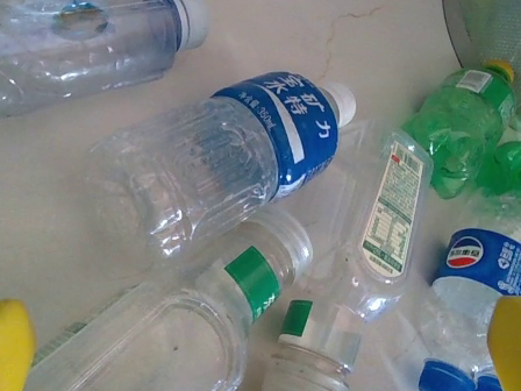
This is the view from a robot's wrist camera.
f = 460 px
**Question:** Is it false that the green bottle @ (462, 120) sits left of the photo's centre?
**Answer:** yes

**Question:** If the image were flipped left-to-right, on which side of the blue cap @ (445, 384) would the blue-labelled bottle @ (179, 176) be, right or left?
**Answer:** right

**Question:** If someone meant to list the green bottle @ (462, 120) and the blue-labelled bottle @ (179, 176) from right to left but mistakenly went left to right, which would they name first, the blue-labelled bottle @ (179, 176) or the green bottle @ (462, 120)?
**Answer:** the blue-labelled bottle

**Question:** If a depth cutoff kept only the closer of the blue-labelled bottle @ (179, 176) and the blue cap @ (445, 384), would the blue-labelled bottle @ (179, 176) be cut out?
**Answer:** no

**Question:** To shove the blue cap @ (445, 384) toward the middle of the image, which side of it do you press on, right or left?
**Answer:** right

